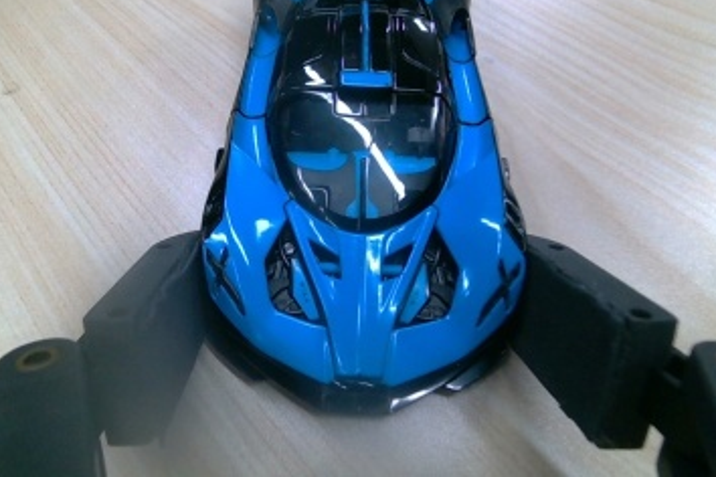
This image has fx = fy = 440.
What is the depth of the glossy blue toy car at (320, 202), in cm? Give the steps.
Actual size ≈ 5.9 cm
Endpoints: (207, 202), (516, 202)
Apparent size = 516 − 207 = 309 px
Depth = focal length × actual size / apparent size = 440 × 5.9 / 309 = 8.4 cm
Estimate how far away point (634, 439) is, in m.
0.065
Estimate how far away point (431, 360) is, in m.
0.074
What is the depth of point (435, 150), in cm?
8.5
